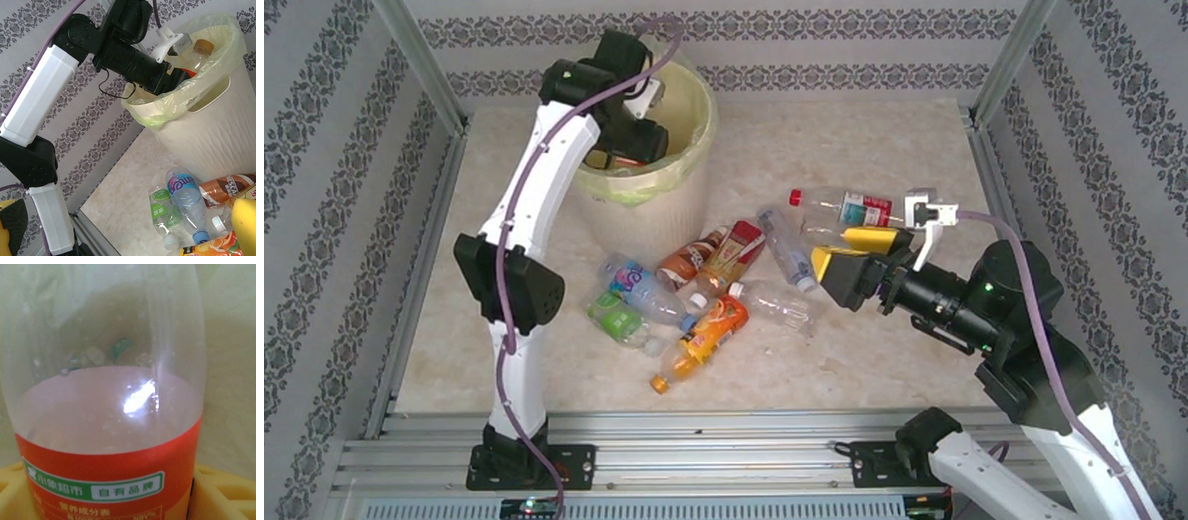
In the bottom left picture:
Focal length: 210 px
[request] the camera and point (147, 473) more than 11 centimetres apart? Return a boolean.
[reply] false
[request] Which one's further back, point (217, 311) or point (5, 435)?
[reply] point (5, 435)
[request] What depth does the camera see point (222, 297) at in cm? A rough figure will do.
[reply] approx. 14 centimetres
